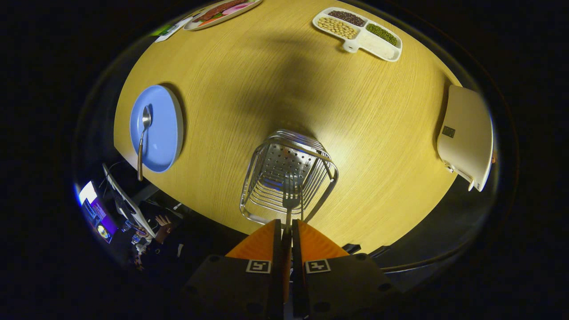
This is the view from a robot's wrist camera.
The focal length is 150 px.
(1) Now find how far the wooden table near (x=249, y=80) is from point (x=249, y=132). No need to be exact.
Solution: approx. 10cm
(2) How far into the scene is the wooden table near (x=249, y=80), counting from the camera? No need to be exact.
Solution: approx. 18cm
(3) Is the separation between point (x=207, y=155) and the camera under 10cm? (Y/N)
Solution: N
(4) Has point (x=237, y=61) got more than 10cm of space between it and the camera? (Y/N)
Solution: Y
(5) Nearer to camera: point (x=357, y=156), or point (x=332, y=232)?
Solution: point (x=357, y=156)
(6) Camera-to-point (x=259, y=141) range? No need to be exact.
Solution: approx. 22cm
